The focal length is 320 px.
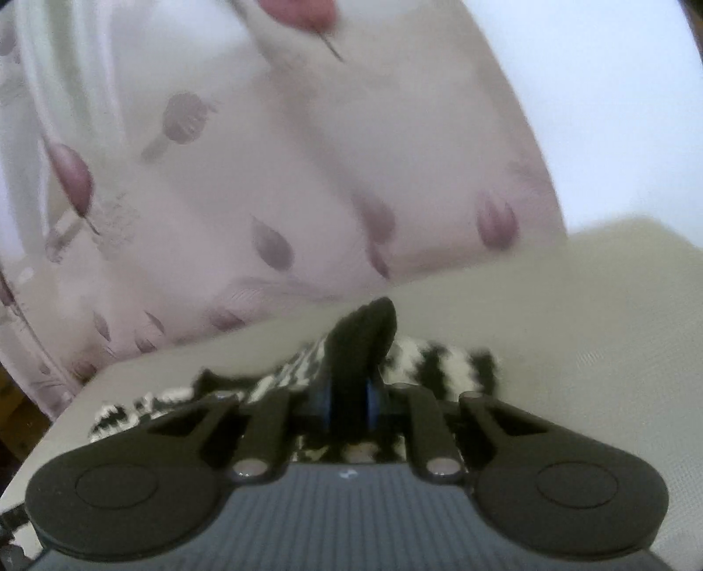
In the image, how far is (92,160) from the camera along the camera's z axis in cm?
35.8

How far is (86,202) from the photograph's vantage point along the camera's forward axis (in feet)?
1.232

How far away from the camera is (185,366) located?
48.1 centimetres

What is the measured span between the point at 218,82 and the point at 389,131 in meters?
0.231

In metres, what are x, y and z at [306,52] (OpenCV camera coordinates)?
(-0.043, -0.247, 0.273)

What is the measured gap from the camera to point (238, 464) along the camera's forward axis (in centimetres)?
5.6

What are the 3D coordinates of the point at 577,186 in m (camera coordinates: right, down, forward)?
(0.297, -0.138, 0.335)

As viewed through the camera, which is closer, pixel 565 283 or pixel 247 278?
pixel 565 283

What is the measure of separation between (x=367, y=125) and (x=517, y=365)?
0.909 feet

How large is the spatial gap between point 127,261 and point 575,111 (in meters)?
0.685

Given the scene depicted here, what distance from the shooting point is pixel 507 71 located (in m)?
0.283

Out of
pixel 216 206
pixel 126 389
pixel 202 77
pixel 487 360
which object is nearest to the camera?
pixel 487 360

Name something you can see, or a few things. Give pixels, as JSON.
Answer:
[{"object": "garment", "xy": [360, 343]}]

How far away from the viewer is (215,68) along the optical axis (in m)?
0.325

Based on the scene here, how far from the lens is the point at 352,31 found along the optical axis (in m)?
0.274

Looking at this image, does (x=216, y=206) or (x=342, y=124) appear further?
(x=216, y=206)

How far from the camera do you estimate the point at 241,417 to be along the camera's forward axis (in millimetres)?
81

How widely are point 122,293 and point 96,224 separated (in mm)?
198
